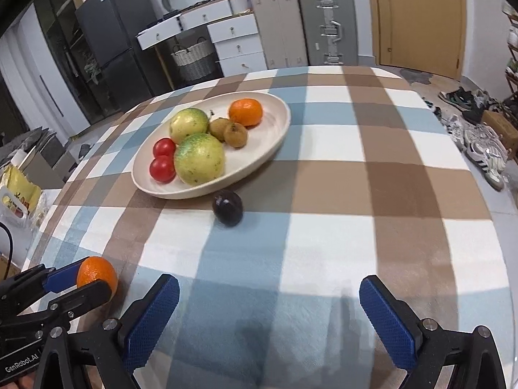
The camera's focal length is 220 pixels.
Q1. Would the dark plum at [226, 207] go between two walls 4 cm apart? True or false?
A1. true

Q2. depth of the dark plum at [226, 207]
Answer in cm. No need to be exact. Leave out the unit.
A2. 17

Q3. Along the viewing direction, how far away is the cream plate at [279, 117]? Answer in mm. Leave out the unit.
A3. 243

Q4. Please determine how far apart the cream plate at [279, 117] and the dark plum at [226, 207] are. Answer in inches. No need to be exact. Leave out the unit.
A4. 5

